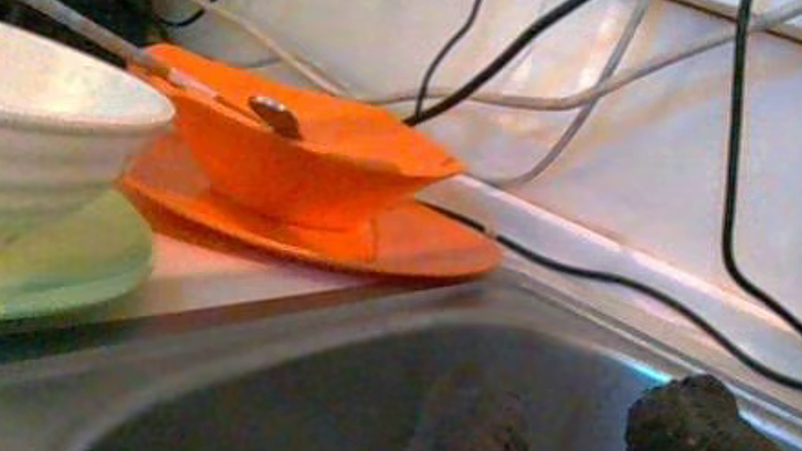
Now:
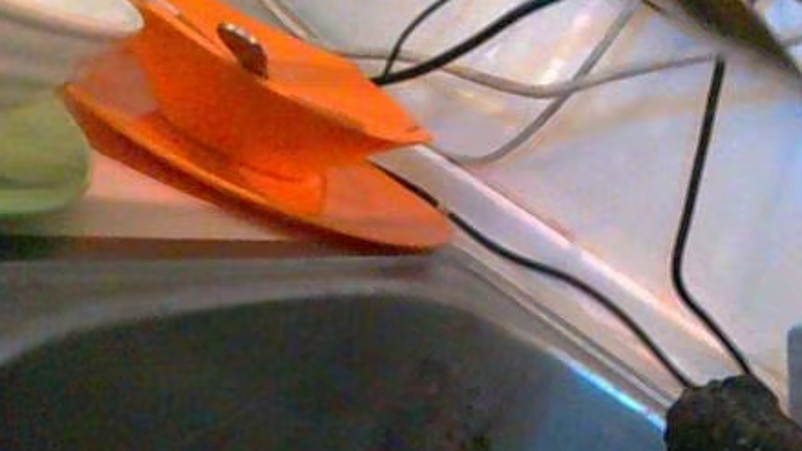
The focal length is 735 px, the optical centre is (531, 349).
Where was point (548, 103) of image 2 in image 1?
[577, 112]
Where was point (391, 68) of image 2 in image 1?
[422, 107]
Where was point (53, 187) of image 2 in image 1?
[122, 273]
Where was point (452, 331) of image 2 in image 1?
[514, 351]
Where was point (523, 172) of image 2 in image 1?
[564, 184]
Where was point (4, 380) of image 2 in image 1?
out of view
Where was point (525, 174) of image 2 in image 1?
[566, 186]
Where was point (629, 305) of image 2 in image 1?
[688, 299]
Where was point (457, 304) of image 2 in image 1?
[515, 323]
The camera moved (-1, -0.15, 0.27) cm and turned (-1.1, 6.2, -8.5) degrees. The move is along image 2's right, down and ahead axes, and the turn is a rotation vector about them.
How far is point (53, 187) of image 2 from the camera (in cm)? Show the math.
Match in image 1: (122, 273)
Lens distortion: small
Without the rotation = (122, 273) rotated by (1.1, -6.2, 8.5) degrees = (28, 183)
Parallax in x = 28 − 53 = -25 px
Pixels from centre = 28 − 531 = -503 px
Depth = (focal length × move right − pixels from centre × move ahead) ÷ parallax = (735 × (-1) − (-503) × 0.27) ÷ (-25) = (-735 − (-135.81)) ÷ (-25) = -599.19 ÷ (-25) = 24.0 cm
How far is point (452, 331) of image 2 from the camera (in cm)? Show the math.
Match in image 1: (514, 351)
Lens distortion: small
Without the rotation = (514, 351) rotated by (1.1, -6.2, 8.5) degrees = (435, 328)
Parallax in x = 435 − 452 = -17 px
Pixels from centre = 435 − 531 = -96 px
Depth = (focal length × move right − pixels from centre × move ahead) ÷ parallax = (735 × (-1) − (-96) × 0.27) ÷ (-17) = (-735 − (-25.92)) ÷ (-17) = -709.08 ÷ (-17) = 41.7 cm
